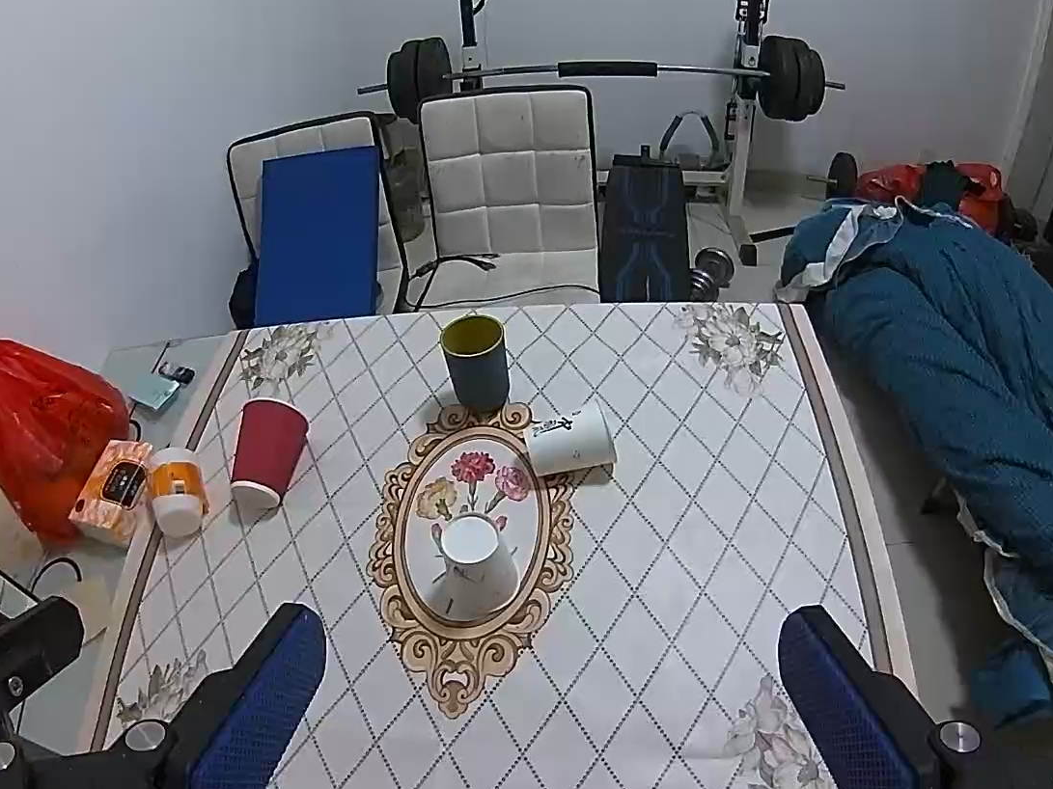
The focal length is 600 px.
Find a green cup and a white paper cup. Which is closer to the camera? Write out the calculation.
Green cup: pixel (476, 340), depth: about 70.8 cm
White paper cup: pixel (578, 440), depth: about 64.0 cm
Depths: 64.0 < 70.8
Answer: white paper cup
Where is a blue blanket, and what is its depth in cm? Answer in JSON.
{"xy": [916, 322], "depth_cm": 137.7}
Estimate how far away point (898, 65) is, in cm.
186.8
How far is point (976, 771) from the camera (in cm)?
6.4
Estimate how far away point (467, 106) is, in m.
1.227
